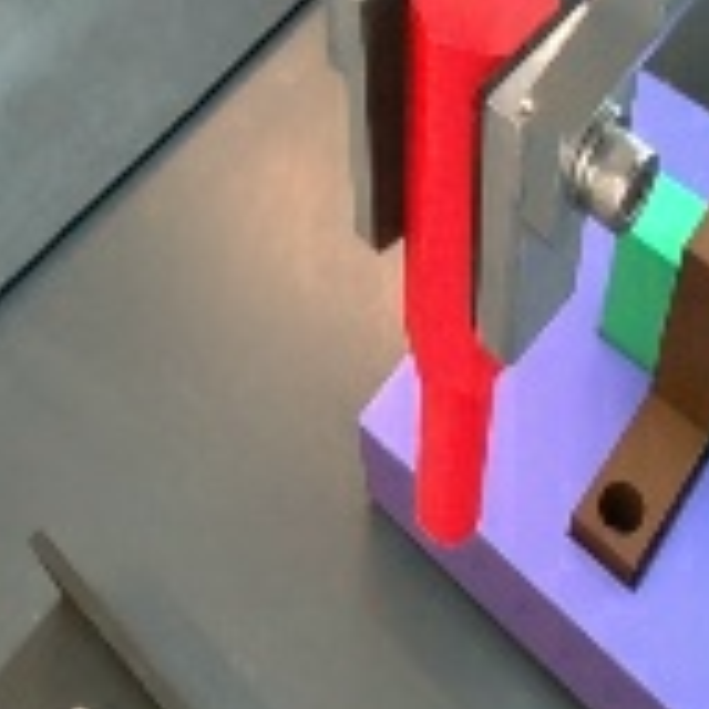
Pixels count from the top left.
The scene depth at the surface at (124, 661) is 35.6cm.
The surface at (235, 506) and the surface at (146, 174) are 19.3cm apart.
Measured from the camera, the surface at (495, 689) is 37.9cm away.
The range from the camera to the surface at (617, 168) is 10.9cm.
By my estimate, the surface at (235, 506) is 43.5cm from the camera.
From the viewpoint of this photo, the surface at (135, 246) is 52.2cm away.
In this image, the depth of the surface at (146, 174) is roughly 54.8cm.
The distance between the camera and the surface at (318, 296) comes out to 49.2cm.
